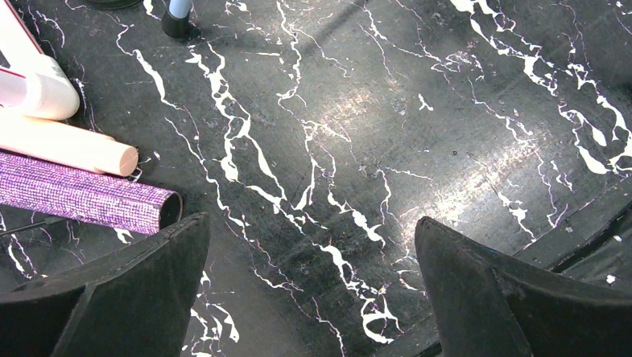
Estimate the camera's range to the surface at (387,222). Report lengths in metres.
About 0.268 m from the camera.
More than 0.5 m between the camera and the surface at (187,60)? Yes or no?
No.
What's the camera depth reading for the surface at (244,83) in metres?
Roughly 0.280 m.
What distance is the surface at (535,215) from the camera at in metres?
0.256 m, roughly.
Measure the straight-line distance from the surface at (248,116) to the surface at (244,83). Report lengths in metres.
It's about 0.027 m.
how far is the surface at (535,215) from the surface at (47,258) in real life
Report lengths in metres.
That's roughly 0.402 m.
